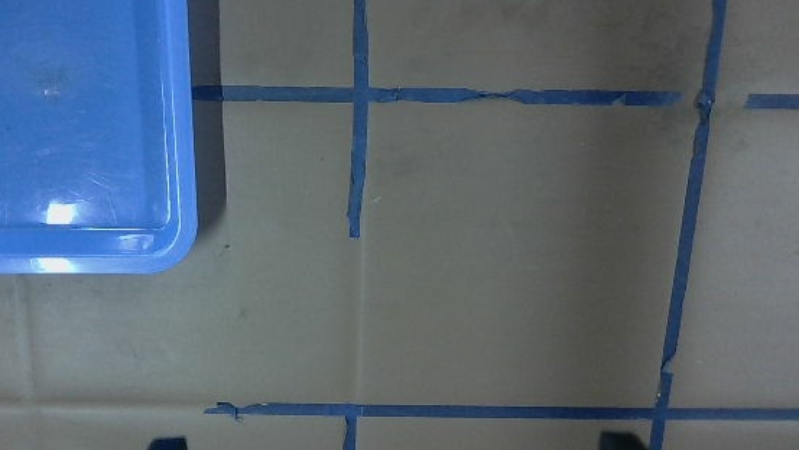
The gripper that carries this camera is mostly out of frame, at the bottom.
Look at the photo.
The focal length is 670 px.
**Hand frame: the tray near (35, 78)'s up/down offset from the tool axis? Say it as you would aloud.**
Up eleven centimetres

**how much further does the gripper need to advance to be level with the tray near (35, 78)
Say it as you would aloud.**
Thirty-one centimetres

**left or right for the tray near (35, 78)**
Left

